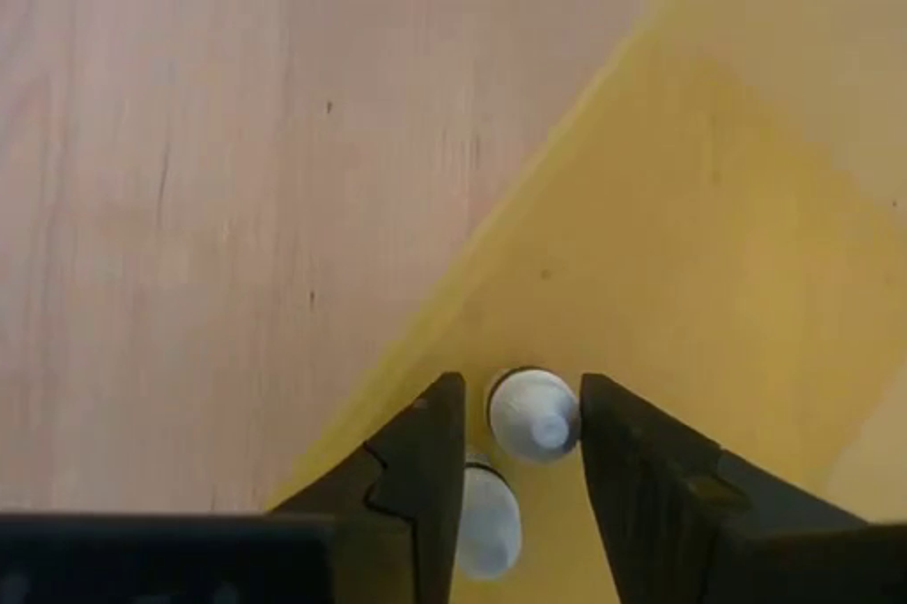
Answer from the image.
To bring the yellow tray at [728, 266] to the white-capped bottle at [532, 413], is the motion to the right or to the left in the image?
left
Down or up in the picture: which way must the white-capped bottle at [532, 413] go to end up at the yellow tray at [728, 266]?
up
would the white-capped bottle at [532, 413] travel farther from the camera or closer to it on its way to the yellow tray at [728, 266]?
farther
